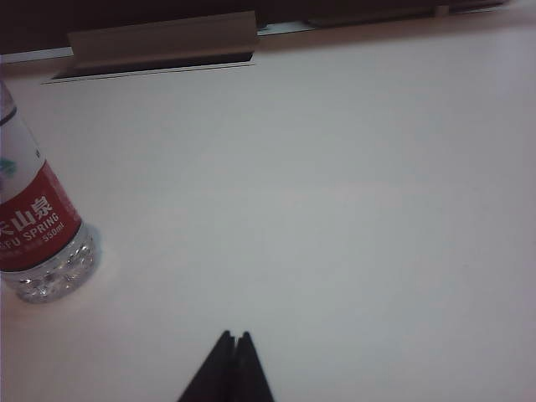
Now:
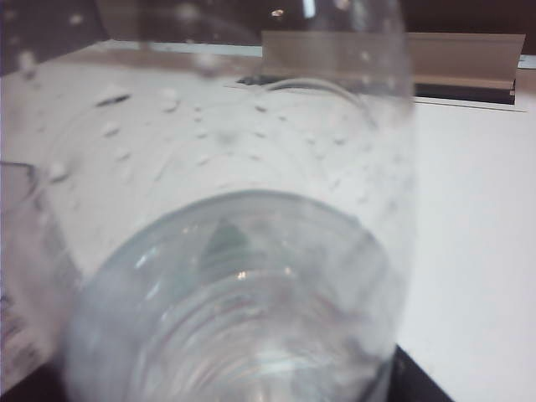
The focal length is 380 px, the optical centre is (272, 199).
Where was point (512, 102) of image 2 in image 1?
[248, 59]
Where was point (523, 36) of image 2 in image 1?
[253, 11]
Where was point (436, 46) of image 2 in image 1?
[200, 27]
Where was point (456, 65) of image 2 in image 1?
[218, 39]
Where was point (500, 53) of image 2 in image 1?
[242, 26]
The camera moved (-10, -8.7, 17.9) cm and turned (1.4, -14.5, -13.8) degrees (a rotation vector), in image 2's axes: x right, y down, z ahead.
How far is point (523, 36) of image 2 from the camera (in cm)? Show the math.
Same point in image 1: (253, 11)
Lens distortion: small
With the camera's turn undone = (253, 11) rotated by (-1.4, 14.5, 13.8) degrees = (395, 29)
Shift in x = 395 - 523 = -128 px
Pixels from centre = 395 - 272 = 123 px
Depth = (focal length × move right - pixels from centre × move ahead) / shift = (380 × (-10) - 123 × 17.9) / (-128) = (-3800 - 2201.7) / (-128) = -6001.7 / (-128) = 46.9 cm
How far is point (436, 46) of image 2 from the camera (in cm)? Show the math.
Same point in image 1: (200, 27)
Lens distortion: small
With the camera's turn undone = (200, 27) rotated by (-1.4, 14.5, 13.8) degrees = (338, 38)
Shift in x = 338 - 436 = -98 px
Pixels from centre = 338 - 272 = 66 px
Depth = (focal length × move right - pixels from centre × move ahead) / shift = (380 × (-10) - 66 × 17.9) / (-98) = (-3800 - 1181.4) / (-98) = -4981.4 / (-98) = 50.8 cm
